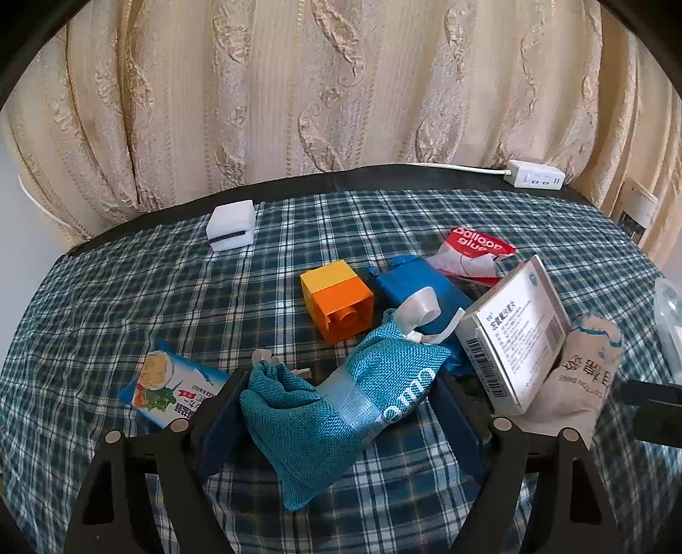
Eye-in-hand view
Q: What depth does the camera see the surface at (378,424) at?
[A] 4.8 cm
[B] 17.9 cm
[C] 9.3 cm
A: C
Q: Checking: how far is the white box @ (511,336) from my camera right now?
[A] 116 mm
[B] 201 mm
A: A
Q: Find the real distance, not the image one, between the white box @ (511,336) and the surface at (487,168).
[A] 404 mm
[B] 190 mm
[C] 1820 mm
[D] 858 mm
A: A
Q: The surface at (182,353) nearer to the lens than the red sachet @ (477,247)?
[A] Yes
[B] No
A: A
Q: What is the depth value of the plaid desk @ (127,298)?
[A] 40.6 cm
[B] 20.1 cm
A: B
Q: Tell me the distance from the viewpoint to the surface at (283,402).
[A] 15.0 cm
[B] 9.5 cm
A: B
